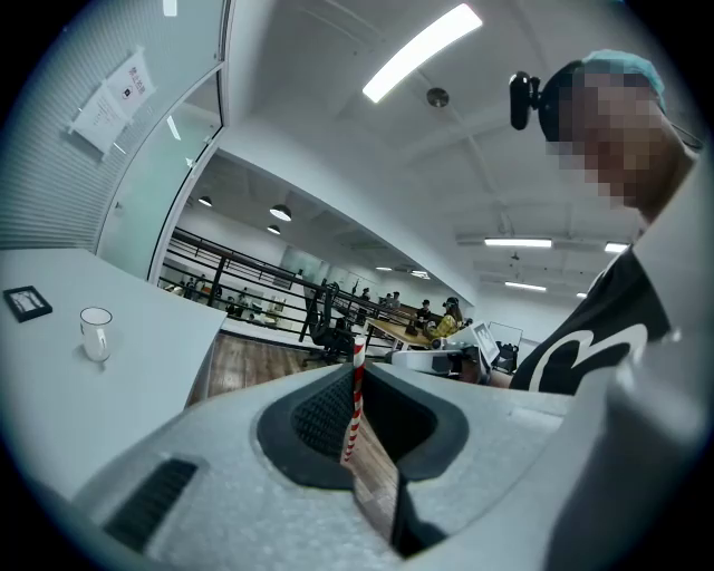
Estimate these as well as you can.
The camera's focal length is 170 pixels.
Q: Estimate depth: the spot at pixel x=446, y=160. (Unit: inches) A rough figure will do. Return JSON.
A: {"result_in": 91}
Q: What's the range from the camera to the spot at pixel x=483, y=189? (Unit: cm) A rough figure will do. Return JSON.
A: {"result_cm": 245}
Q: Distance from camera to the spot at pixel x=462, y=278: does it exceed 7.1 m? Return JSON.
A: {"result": false}
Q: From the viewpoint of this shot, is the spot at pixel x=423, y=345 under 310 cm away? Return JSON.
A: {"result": true}
